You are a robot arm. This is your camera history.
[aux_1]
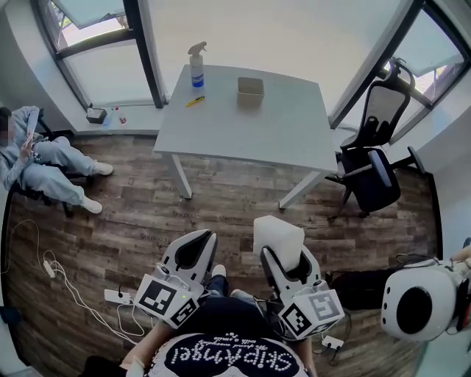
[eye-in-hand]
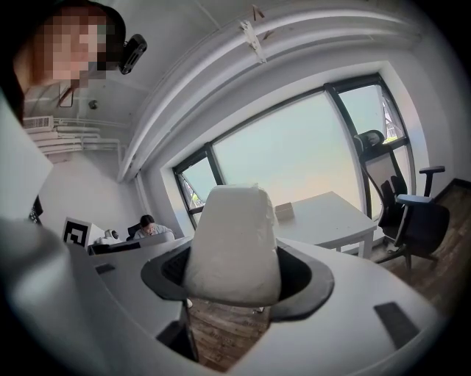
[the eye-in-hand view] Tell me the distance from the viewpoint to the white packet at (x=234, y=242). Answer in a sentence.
I'd say 7.6 cm.
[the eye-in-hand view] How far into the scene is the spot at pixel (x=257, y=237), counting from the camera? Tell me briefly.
7.9 cm from the camera.
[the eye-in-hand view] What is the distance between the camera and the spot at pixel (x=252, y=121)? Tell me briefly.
About 117.2 cm from the camera.
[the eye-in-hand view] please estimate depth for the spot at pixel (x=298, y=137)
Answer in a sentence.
The camera is 106.3 cm from the spot at pixel (x=298, y=137).
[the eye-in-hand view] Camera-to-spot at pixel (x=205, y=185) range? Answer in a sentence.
It's about 181.6 cm away.
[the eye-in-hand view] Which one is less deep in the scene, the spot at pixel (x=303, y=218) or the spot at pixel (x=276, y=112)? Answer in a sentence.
The spot at pixel (x=303, y=218) is the nearer one.
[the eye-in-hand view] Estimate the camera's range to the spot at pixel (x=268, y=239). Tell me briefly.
8.0 cm from the camera.
